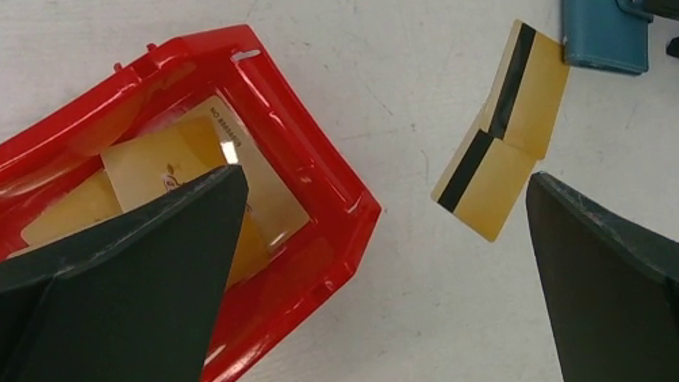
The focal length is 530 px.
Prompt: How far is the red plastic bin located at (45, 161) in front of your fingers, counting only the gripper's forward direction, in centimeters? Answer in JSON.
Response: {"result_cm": 3.3}

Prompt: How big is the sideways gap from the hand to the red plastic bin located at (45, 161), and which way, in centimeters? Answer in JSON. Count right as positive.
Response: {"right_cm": -13.3}

